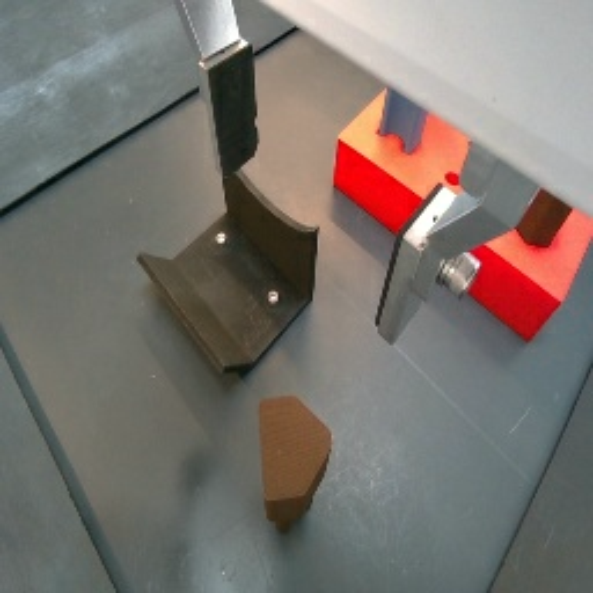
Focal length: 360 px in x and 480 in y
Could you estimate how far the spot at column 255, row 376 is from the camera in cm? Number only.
30.9
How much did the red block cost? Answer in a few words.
Can't tell from the photo.
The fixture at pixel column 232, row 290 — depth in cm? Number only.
33.9
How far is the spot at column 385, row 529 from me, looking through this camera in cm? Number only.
25.9
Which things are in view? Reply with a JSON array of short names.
["gripper fingers", "black holder", "screws", "brown angular piece", "red block", "blue-grey piece", "brown piece on the red block", "grey work surface"]
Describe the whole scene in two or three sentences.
A gripper's two metal fingers reach over a grey work surface. A black cradle-like holder fastened with two screws sits near the middle, with a brown angular piece lying in front of it. Behind the right finger is a bright red block with a blue-grey piece and a brown piece standing on it.
